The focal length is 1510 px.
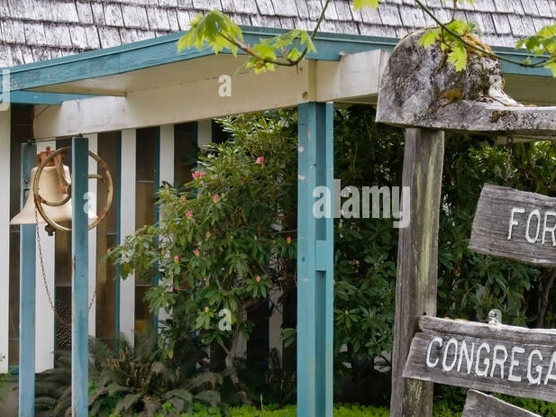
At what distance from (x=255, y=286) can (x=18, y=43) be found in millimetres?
3152

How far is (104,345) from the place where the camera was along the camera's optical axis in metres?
12.9

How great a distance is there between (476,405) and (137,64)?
4104 mm

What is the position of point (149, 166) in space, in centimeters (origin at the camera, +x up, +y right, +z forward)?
(38, -114, 1357)

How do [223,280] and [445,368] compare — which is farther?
[223,280]

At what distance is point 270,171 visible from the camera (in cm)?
1248

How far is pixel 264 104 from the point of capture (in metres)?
10.1

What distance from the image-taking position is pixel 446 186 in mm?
12964

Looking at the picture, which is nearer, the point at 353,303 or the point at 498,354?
the point at 498,354

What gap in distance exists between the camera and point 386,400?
44.1 feet

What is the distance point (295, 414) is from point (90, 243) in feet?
8.05

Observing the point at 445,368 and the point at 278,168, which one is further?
the point at 278,168

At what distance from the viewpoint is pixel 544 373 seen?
6.15 meters

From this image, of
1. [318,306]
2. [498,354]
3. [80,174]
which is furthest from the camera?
[80,174]

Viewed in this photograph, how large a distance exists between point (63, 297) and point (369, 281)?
2.79m

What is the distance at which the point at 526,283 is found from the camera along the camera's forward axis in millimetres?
13014

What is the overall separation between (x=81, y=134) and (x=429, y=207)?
5.33 metres

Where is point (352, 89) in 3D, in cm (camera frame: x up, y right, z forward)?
(75, 47, 953)

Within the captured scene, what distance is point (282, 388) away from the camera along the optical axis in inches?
517

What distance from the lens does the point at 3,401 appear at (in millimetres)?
12813

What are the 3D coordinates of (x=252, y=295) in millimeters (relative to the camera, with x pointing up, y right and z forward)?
(-714, -206, 12391)

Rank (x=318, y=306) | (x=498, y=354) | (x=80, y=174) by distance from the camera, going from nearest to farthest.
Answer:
(x=498, y=354)
(x=318, y=306)
(x=80, y=174)

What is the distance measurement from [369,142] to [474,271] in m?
1.44
